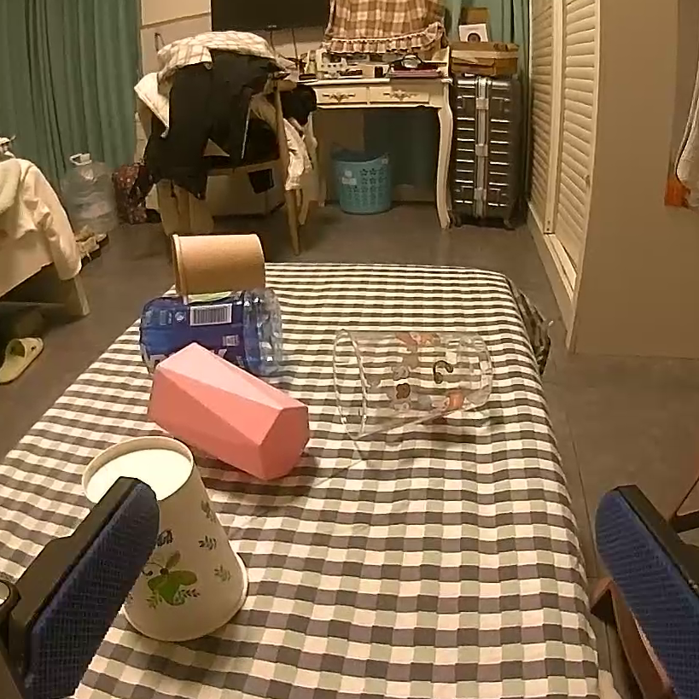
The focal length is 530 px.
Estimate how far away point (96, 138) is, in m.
3.004
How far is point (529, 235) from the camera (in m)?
2.318
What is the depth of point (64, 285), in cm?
161.2
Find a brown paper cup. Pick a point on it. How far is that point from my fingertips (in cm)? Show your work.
Where the fingertips would meet: pixel (383, 478), depth ≈ 12.9 cm
Brown paper cup: pixel (225, 262), depth ≈ 49.4 cm
Forward = object depth - fingertip depth = 49.4 - 12.9 = 36.5 cm
Right of the fingertips ≈ -15.0 cm
Down from the fingertips ≈ -10.5 cm
Total distance = √(forward² + right² + down²) = √(36.5² + (-15.0)² + (-10.5)²) = 40.8 cm
